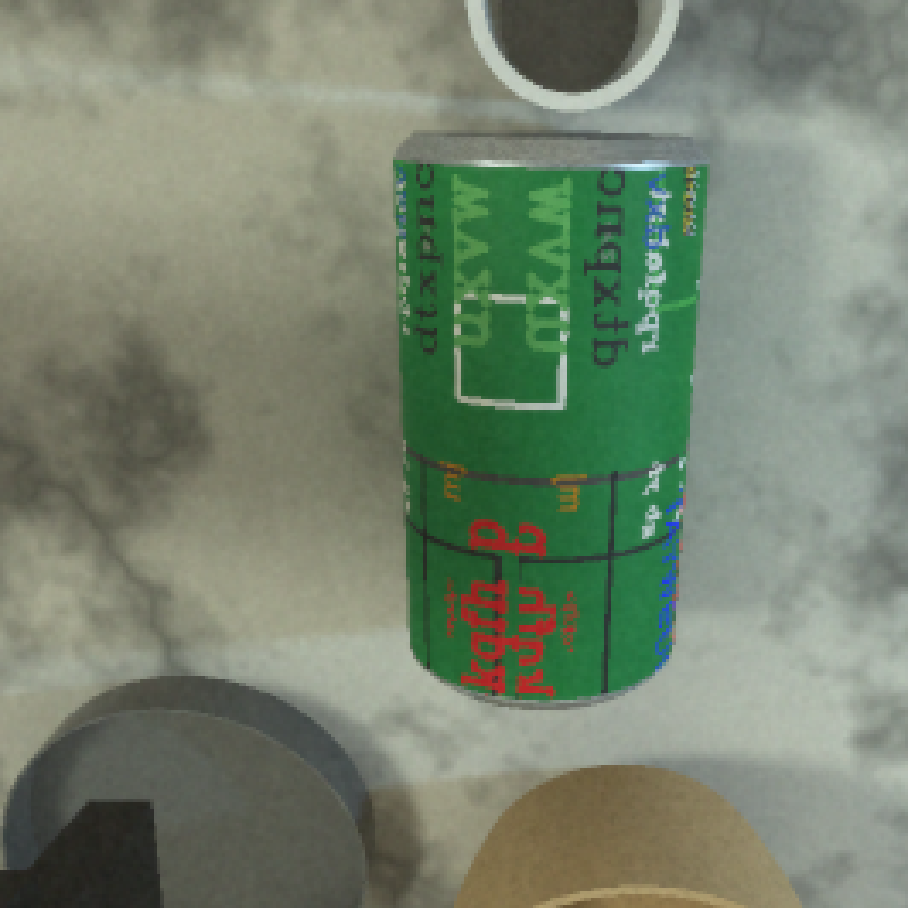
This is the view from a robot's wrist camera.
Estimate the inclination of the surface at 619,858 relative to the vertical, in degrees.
~3 deg

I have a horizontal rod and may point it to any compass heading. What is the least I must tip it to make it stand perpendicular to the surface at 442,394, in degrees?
~49 deg

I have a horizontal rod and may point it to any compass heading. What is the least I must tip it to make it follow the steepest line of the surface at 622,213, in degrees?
~25 deg

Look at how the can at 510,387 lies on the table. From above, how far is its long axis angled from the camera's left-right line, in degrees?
~89 deg

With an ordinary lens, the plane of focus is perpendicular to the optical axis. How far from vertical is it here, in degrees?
~72 deg

